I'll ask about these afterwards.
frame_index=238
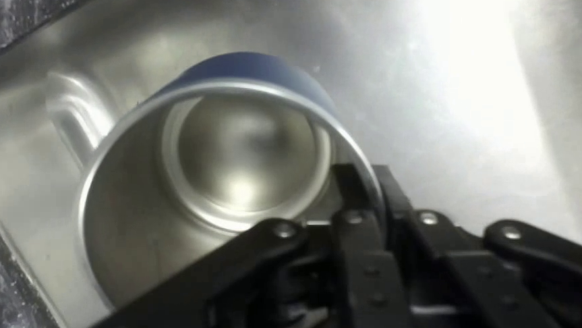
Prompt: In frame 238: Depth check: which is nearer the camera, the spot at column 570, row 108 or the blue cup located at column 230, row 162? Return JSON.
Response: {"value": "blue cup located at column 230, row 162"}

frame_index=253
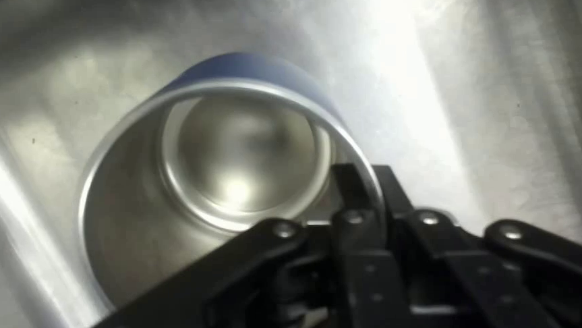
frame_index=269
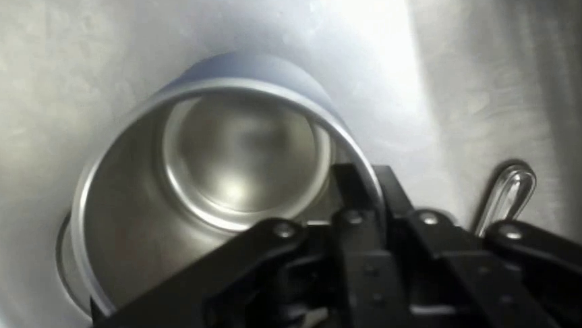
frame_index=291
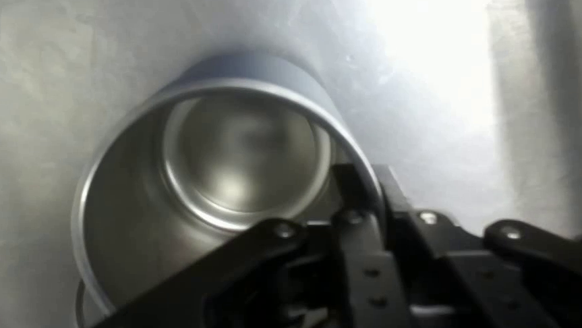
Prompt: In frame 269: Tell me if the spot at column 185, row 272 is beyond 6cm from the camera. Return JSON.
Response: {"value": true}

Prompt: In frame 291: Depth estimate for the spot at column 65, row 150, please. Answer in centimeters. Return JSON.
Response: {"value_cm": 24.4}

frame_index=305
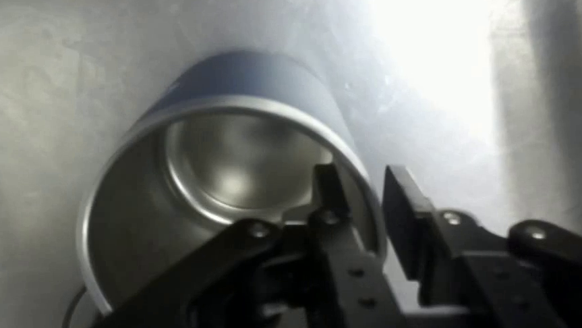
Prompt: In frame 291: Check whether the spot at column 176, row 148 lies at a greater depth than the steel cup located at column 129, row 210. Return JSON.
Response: {"value": true}

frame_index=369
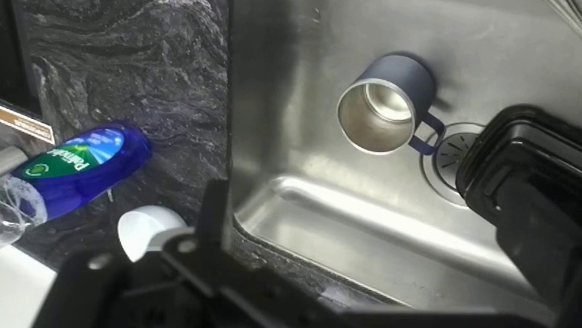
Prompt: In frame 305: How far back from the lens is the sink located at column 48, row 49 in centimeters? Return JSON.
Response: {"value_cm": 21.4}

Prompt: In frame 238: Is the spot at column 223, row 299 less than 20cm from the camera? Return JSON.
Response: {"value": true}

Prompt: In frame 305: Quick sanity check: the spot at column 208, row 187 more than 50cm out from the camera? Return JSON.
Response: {"value": false}

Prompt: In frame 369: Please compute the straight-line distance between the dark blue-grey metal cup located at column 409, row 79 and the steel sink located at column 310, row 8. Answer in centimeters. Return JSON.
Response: {"value_cm": 17.2}

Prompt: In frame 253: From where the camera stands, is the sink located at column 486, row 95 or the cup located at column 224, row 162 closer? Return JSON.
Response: {"value": "cup"}

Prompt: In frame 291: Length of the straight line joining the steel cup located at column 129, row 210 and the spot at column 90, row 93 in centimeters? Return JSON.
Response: {"value_cm": 8.2}

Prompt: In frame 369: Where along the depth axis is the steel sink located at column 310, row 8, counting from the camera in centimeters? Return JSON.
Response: {"value_cm": 63.0}

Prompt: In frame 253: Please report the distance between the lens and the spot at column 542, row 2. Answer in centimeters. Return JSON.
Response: {"value_cm": 30.5}

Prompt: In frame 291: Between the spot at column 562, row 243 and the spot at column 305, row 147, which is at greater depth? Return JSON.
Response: {"value": "spot at column 305, row 147"}

